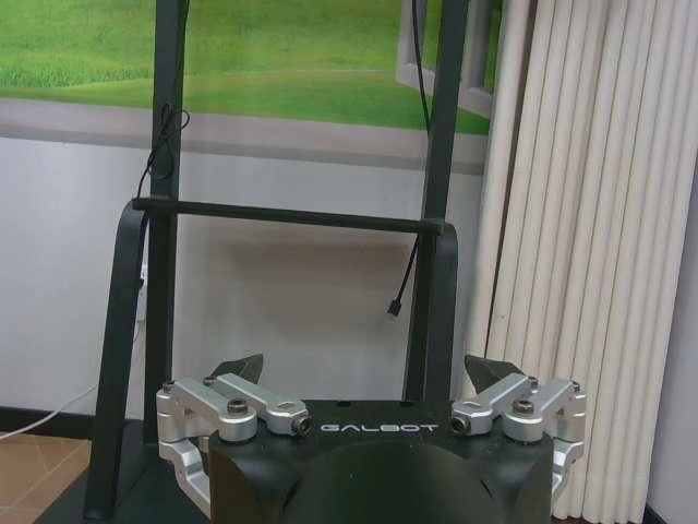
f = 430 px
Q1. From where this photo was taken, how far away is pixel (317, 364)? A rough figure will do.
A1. 99 centimetres

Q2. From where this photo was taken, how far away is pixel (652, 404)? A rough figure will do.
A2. 81 centimetres

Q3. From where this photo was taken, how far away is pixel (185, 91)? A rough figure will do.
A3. 91 centimetres

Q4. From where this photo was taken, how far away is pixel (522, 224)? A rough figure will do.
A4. 78 centimetres

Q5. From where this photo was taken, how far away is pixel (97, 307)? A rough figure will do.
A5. 98 centimetres

